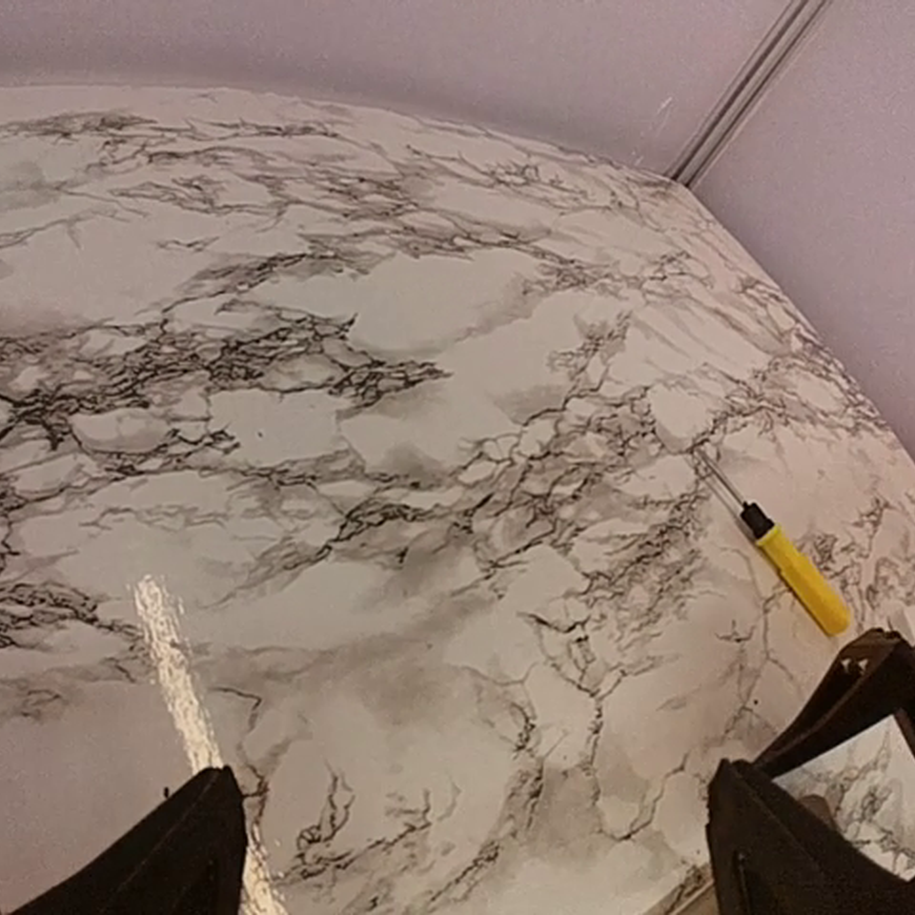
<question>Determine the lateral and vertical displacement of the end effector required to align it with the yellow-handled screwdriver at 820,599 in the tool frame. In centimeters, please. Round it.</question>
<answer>You'd move 21 cm right and 12 cm down.</answer>
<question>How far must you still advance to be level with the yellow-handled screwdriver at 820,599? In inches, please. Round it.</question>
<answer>9 in more.</answer>
